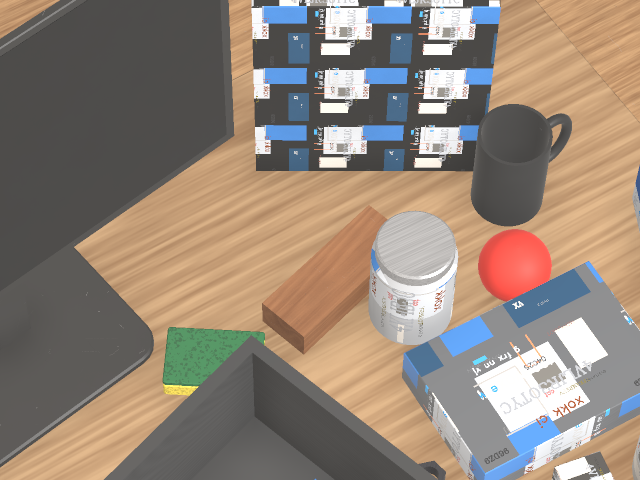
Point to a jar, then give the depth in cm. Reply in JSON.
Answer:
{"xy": [412, 277], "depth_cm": 198.9}

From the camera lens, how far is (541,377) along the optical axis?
79.49 inches

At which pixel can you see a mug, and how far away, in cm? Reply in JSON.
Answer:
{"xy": [516, 143], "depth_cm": 215.2}

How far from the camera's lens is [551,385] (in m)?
2.015

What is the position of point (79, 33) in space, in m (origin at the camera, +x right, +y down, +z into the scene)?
(-0.186, -0.160, 1.788)

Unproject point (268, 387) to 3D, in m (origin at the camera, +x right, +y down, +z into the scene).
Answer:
(-0.044, 0.126, 1.975)

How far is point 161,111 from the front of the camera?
6.420 ft

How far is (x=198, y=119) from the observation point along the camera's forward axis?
2010 millimetres

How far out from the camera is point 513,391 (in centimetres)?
201.1

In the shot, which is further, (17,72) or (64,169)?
(64,169)

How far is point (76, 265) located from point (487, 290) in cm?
37.6

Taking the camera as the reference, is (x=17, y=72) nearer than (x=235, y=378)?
Yes

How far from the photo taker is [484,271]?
2.078 m

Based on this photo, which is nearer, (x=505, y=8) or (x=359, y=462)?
(x=359, y=462)

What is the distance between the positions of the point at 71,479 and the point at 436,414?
324 mm

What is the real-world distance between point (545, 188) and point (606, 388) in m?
0.245

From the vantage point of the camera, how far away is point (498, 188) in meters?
2.106

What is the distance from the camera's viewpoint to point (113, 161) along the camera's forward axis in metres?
1.959

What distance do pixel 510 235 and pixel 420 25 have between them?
216 mm
